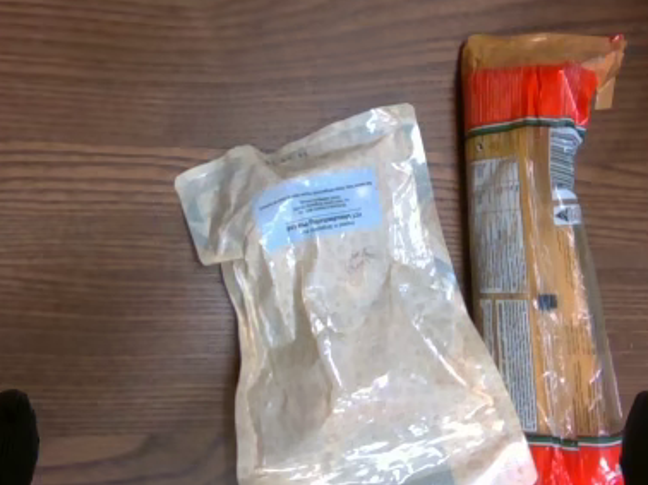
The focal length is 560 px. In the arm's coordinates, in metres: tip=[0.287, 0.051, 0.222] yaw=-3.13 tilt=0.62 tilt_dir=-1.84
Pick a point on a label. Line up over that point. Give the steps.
Label: pixel (323, 204)
Going straight down, the gripper lands at: (240, 340)
Error right in the picture ≈ 0.042 m
Error up in the picture ≈ 0.075 m
Picture right, in the arm's axes = (cos(yaw), sin(yaw)) = (cos(-3.13), sin(-3.13)) = (-1.000, -0.012)
Picture up, in the arm's axes = (-sin(yaw), cos(yaw)) = (0.012, -1.000)
Move = error right × picture right + error up × picture up = 0.042 × (-1.000, -0.012) + 0.075 × (0.012, -1.000) = (-0.041, -0.076) m
Goal = tip + move = (0.287, 0.051) + (-0.041, -0.076) = (0.246, -0.025) m
Length of the move = √((-0.041)² + (-0.076)²) = 0.086 m
Lined up to begin with (within 0.02 m)? 0.086 ≥ 0.02, so no
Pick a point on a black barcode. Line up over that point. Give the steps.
Black barcode: pixel (563, 136)
Going straight down, the gripper lands at: (240, 340)
Error right in the picture ≈ 0.171 m
Error up in the picture ≈ 0.114 m
Picture right, in the arm's axes = (cos(yaw), sin(yaw)) = (cos(-3.13), sin(-3.13)) = (-1.000, -0.012)
Picture up, in the arm's axes = (-sin(yaw), cos(yaw)) = (0.012, -1.000)
Move = error right × picture right + error up × picture up = 0.171 × (-1.000, -0.012) + 0.114 × (0.012, -1.000) = (-0.170, -0.116) m
Goal = tip + move = (0.287, 0.051) + (-0.170, -0.116) = (0.117, -0.065) m
Length of the move = √((-0.170)² + (-0.116)²) = 0.206 m
Lined up to begin with (within 0.02 m)? 0.206 ≥ 0.02, so no
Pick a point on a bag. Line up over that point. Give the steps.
Bag: pixel (379, 436)
Going straight down, the gripper lands at: (240, 340)
Error right in the picture ≈ 0.073 m
Error up in the picture ≈ -0.050 m
Picture right, in the arm's axes = (cos(yaw), sin(yaw)) = (cos(-3.13), sin(-3.13)) = (-1.000, -0.012)
Picture up, in the arm's axes = (-sin(yaw), cos(yaw)) = (0.012, -1.000)
Move = error right × picture right + error up × picture up = 0.073 × (-1.000, -0.012) + (-0.050) × (0.012, -1.000) = (-0.074, 0.049) m
Goal = tip + move = (0.287, 0.051) + (-0.074, 0.049) = (0.213, 0.100) m
Length of the move = √((-0.074)² + 0.049²) = 0.089 m
Lined up to begin with (within 0.02 m)? 0.089 ≥ 0.02, so no
